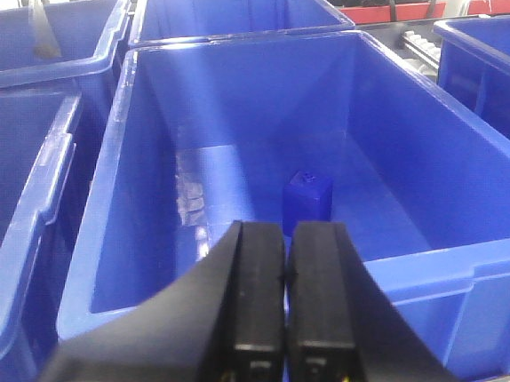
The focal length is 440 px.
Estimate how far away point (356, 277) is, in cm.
9.5
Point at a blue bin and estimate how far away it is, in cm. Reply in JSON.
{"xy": [204, 9], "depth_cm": 105.9}
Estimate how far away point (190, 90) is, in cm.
65.7
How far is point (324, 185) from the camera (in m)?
0.49
